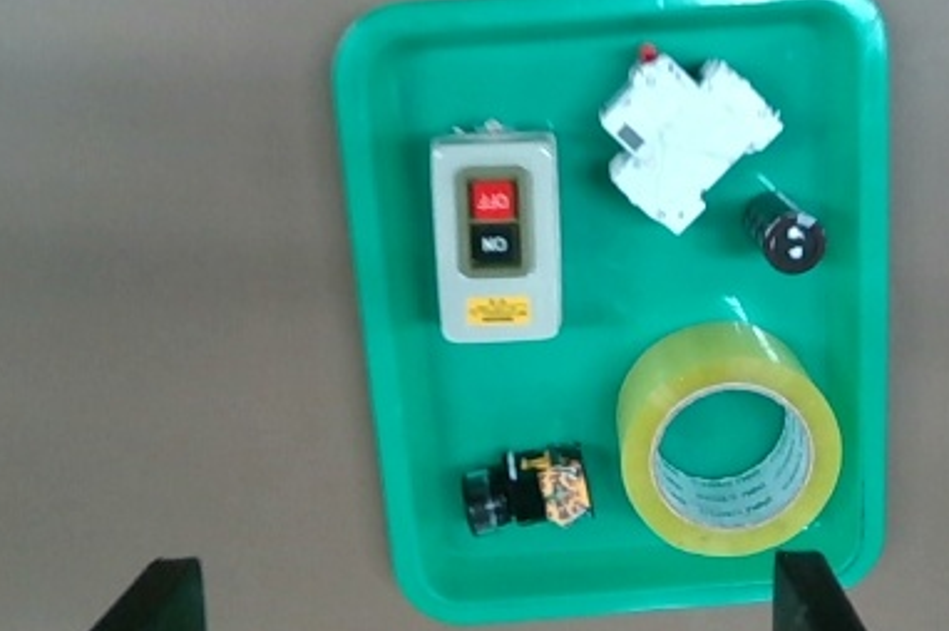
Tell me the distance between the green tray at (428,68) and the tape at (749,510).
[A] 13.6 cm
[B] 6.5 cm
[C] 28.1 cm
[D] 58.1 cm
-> [C]
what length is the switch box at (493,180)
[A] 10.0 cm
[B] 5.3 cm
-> [A]
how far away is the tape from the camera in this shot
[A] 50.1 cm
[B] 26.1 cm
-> [A]
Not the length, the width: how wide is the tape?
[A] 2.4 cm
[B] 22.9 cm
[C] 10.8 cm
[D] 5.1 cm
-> [C]
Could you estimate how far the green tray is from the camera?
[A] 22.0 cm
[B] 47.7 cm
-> [B]
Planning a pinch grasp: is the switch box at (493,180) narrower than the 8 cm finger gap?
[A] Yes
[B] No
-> [A]
